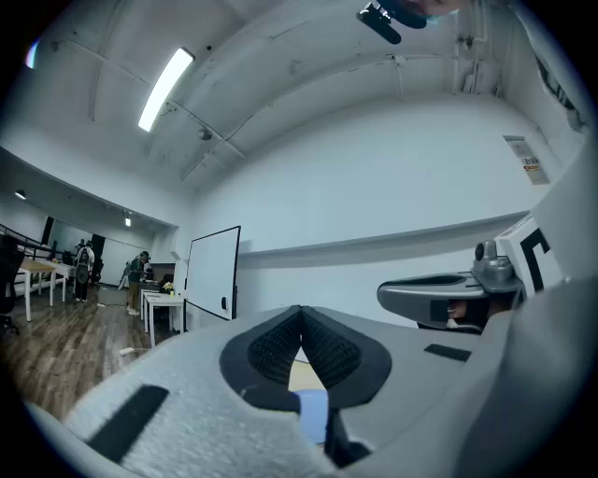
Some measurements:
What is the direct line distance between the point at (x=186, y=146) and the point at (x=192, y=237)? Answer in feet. Roughly 5.6 ft.
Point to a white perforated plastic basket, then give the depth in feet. The camera can't see the white perforated plastic basket from here.
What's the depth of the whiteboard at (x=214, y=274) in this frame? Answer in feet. Roughly 4.4 ft.
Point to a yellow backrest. I'd need a view that shows the yellow backrest, and this one doesn't.
